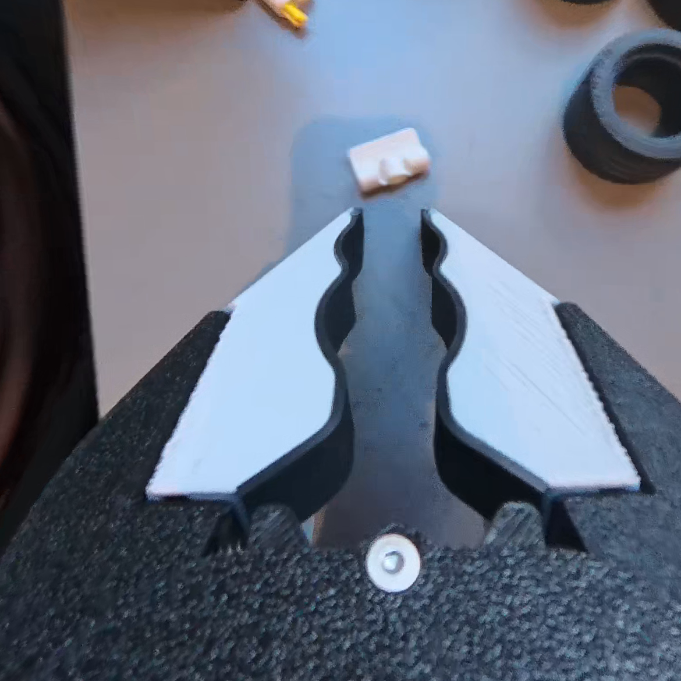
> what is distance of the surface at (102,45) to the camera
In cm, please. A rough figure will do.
approximately 16 cm
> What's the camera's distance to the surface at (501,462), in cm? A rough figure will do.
approximately 7 cm
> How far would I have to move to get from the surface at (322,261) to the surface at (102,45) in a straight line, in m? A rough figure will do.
approximately 0.13 m
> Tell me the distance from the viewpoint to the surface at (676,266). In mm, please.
approximately 139 mm
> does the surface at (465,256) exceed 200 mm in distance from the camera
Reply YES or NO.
NO
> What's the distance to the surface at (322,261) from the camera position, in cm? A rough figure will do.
approximately 11 cm
